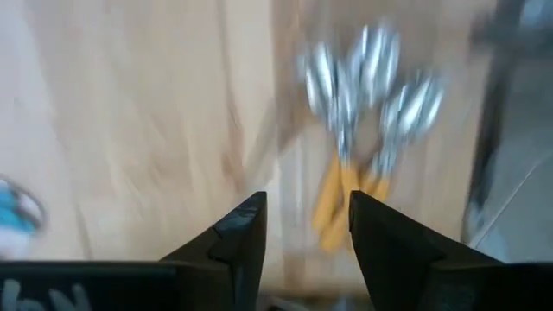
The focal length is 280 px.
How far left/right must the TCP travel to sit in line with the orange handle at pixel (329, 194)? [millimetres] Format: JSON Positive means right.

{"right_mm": 40}

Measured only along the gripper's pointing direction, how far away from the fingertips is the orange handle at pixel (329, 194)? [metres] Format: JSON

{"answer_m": 0.154}

